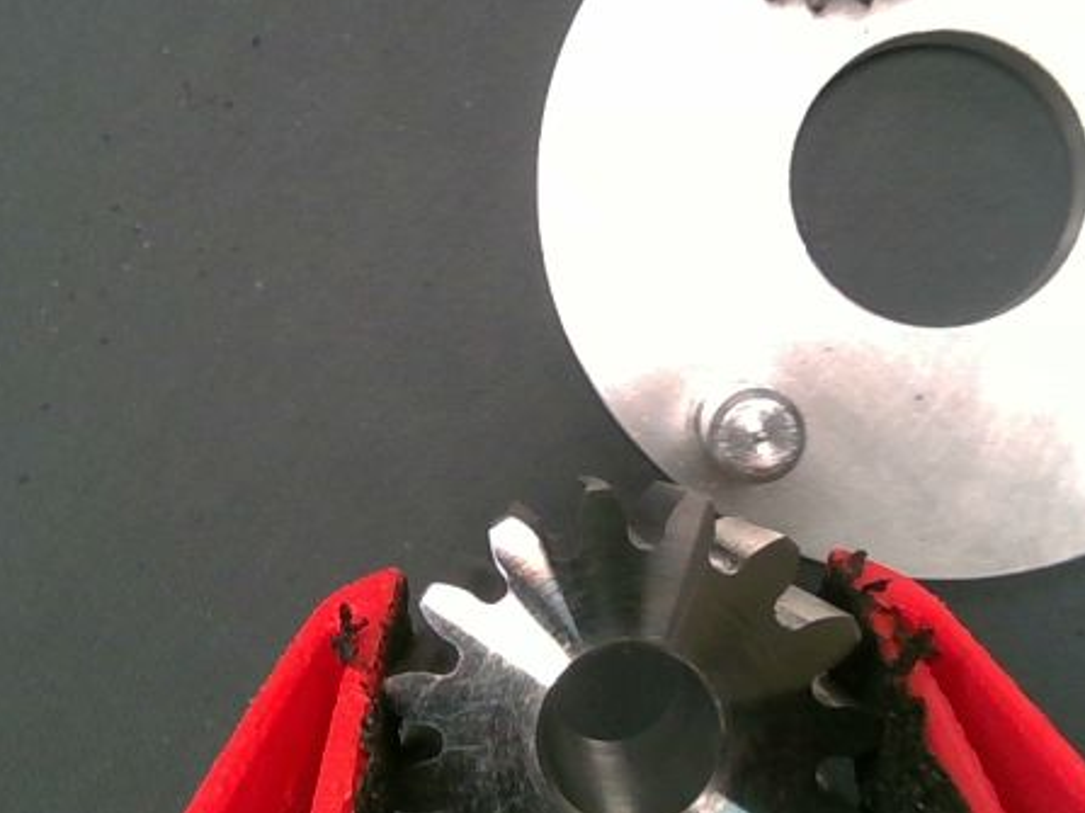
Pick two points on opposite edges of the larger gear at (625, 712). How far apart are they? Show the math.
Actual size ≈ 3.9 cm
Opposite edges: (402, 717), (853, 708)
Apparent size = √((853 − 402)² + (717 − 708)²) = 451 px
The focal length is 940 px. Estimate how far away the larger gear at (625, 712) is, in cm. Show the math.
Depth = focal length × actual size ÷ apparent size = 940 × 3.9 ÷ 451 = 8.1 cm
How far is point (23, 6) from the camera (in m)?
0.182
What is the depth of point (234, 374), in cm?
17.8
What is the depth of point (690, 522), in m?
0.082
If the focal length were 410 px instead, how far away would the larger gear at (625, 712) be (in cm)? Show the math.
Depth = focal length × actual size ÷ apparent size = 410 × 3.9 ÷ 451 = 3.5 cm
